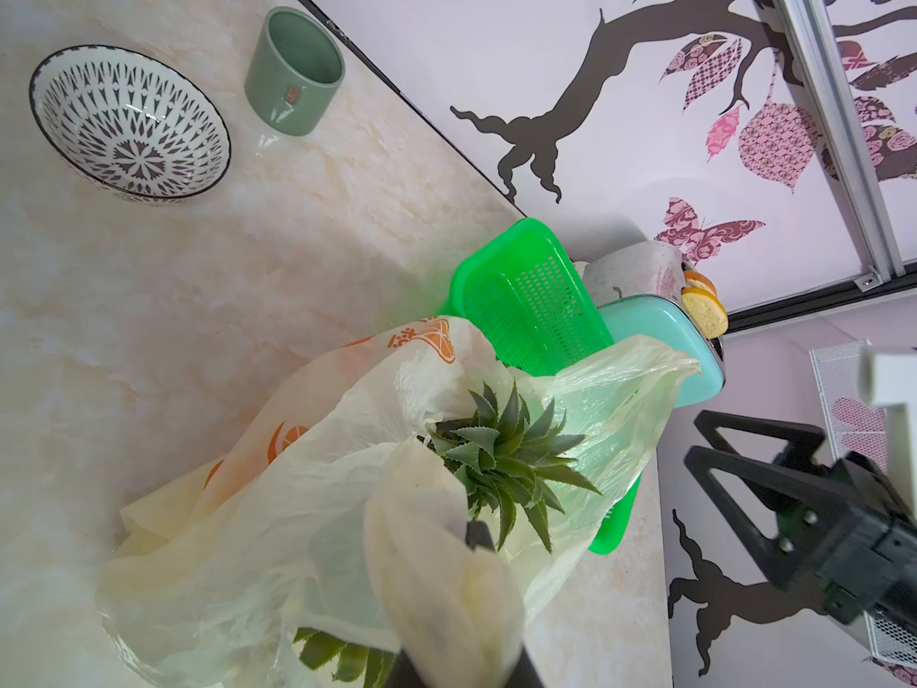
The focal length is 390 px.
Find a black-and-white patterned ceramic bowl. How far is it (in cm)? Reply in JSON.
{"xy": [126, 118], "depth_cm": 31.0}
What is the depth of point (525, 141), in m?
0.64
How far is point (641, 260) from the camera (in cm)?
64.2
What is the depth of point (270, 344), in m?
0.36
